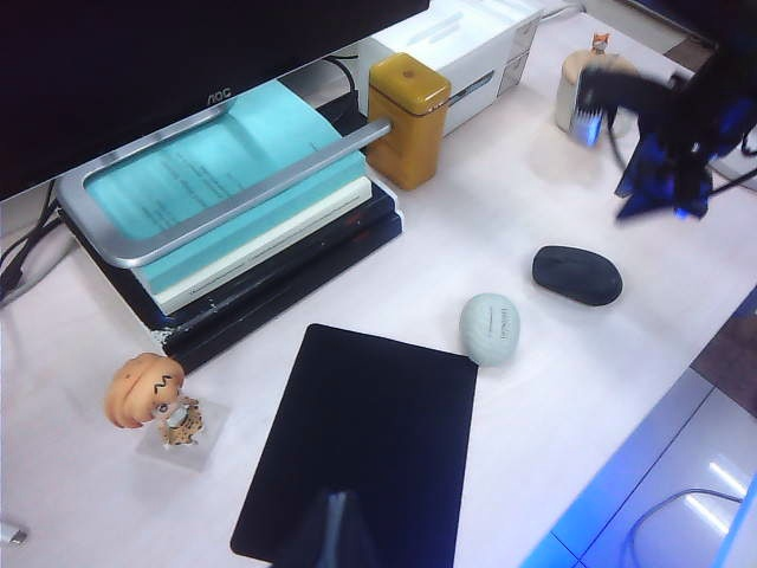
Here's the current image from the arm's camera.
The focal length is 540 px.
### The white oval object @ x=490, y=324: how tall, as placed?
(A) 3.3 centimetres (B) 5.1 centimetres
(B)

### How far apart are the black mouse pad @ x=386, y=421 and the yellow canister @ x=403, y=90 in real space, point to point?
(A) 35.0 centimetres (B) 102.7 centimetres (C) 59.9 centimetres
(A)

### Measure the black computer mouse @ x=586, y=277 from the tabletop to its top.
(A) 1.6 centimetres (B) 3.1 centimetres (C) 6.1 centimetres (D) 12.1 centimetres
(B)

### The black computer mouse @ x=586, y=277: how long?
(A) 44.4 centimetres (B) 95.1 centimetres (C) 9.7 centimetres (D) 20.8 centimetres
(C)

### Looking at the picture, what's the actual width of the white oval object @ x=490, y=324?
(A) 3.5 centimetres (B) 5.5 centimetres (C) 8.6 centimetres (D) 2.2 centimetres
(B)

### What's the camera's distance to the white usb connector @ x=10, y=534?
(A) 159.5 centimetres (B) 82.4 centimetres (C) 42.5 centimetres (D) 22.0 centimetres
(C)

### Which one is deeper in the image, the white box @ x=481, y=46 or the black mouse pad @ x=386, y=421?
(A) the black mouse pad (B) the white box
(B)

